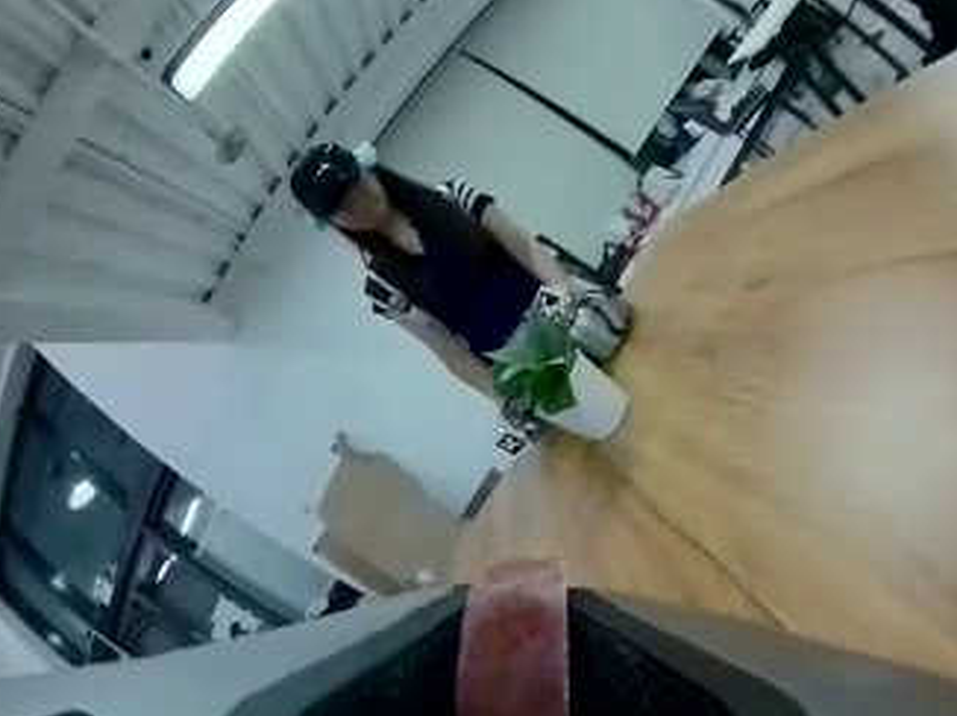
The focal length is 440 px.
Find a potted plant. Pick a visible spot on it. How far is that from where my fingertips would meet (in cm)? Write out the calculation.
Where the fingertips would meet: pixel (492, 582), depth ≈ 10.7 cm
Potted plant: pixel (547, 377), depth ≈ 57.8 cm
Ahead = object depth − fingertip depth = 57.8 − 10.7 = 47.1 cm
Right of the fingertips ≈ 4.3 cm
Down from the fingertips ≈ -4.8 cm
Straight-line distance = √(ahead² + right² + down²) = √(47.1² + 4.3² + (-4.8)²) = 47.5 cm
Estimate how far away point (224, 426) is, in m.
3.07
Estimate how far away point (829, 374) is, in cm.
29.6
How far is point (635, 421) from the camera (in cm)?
58.0
